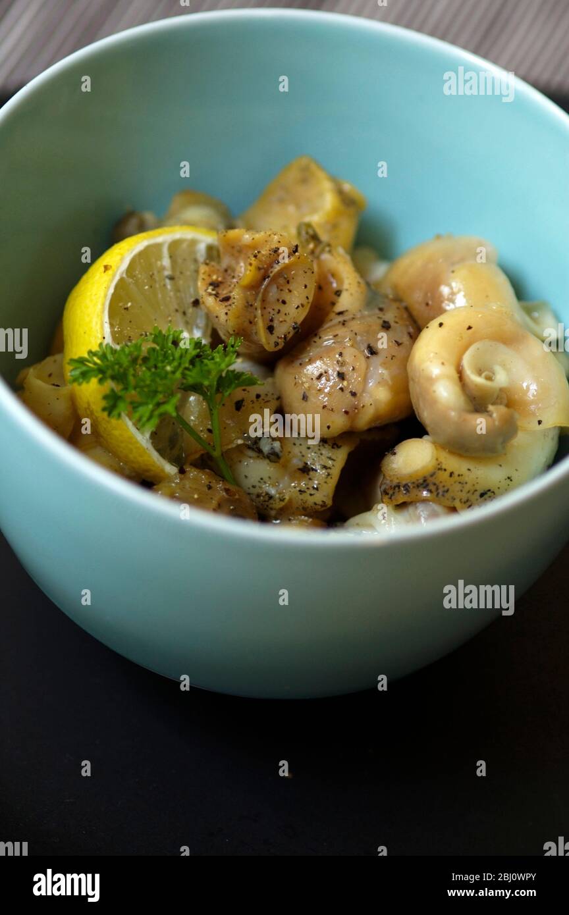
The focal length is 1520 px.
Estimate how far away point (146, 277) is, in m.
0.345
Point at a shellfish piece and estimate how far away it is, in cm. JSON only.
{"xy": [463, 470], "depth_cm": 32.4}
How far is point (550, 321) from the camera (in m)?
0.366
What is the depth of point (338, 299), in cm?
35.1
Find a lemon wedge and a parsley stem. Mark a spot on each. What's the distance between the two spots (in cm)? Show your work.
Lemon wedge: pixel (131, 314), depth: about 33.9 cm
Parsley stem: pixel (218, 442), depth: about 32.3 cm
Offset in the image plane: about 3.5 cm
Depth offset = 33.9 - 32.3 = 1.6 cm
Total distance = sqrt(offset in the image plane^2 + depth offset^2) = sqrt(3.5^2 + 1.6^2) = 3.8 cm
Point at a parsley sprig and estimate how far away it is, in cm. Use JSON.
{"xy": [164, 380], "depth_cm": 31.2}
